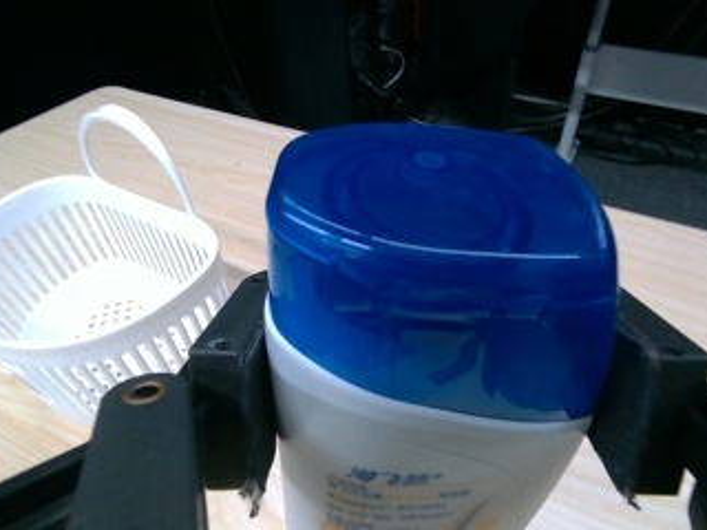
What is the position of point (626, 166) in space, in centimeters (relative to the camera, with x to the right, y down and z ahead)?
(92.5, -33.3, 157.5)

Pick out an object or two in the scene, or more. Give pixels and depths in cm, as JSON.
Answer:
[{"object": "blue cap", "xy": [442, 259], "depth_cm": 5.9}]

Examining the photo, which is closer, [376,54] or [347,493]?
[347,493]

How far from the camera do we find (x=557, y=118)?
171.1cm

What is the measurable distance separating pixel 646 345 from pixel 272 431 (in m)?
0.061

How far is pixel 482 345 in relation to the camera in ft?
0.205

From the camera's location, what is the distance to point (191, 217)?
0.904ft

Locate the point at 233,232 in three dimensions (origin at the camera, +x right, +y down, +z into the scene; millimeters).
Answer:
(-105, -28, 428)

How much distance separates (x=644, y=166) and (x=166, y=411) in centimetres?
184.2

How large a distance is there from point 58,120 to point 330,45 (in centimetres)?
89.8

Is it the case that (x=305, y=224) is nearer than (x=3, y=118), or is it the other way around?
(x=305, y=224)

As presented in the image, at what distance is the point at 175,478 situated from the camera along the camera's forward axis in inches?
2.07

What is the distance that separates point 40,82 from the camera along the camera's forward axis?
1096 mm

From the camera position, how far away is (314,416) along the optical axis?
0.241 ft

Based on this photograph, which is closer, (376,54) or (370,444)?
(370,444)

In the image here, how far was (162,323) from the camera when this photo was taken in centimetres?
24.0

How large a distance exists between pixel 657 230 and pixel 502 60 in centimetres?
110.3

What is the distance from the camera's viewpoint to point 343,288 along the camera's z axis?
6.2 centimetres
